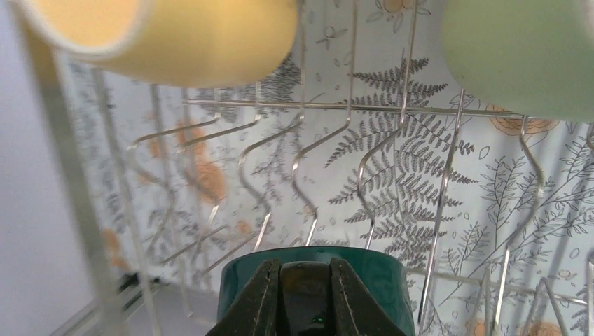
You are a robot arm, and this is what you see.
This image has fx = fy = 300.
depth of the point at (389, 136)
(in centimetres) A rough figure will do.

20 centimetres.

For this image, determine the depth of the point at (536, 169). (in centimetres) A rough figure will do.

19 centimetres.

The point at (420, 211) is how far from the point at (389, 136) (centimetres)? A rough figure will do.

6 centimetres.

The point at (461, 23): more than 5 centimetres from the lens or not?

Yes.

